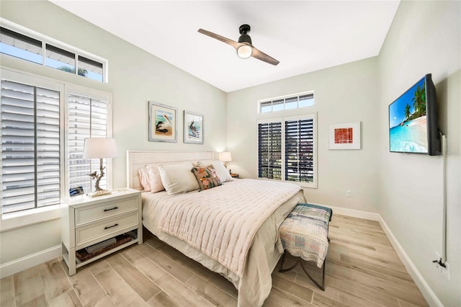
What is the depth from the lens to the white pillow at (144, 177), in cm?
264.8
